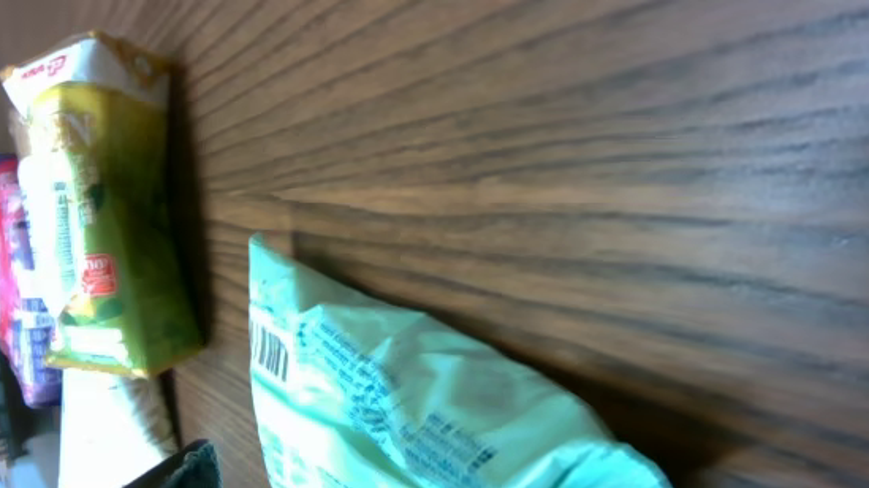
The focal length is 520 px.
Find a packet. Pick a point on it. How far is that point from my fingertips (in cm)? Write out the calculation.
Where the fingertips would meet: at (394, 471), depth ≈ 9.5 cm
Packet: at (89, 94), depth ≈ 18.3 cm
Forward = object depth - fingertip depth = 18.3 - 9.5 = 8.8 cm
Right of the fingertips ≈ -11.0 cm
Down from the fingertips ≈ -10.2 cm
Straight-line distance = √(forward² + right² + down²) = √(8.8² + (-11.0)² + (-10.2)²) = 17.4 cm
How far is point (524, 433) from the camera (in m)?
0.077
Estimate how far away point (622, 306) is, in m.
0.090
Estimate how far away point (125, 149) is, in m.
0.198
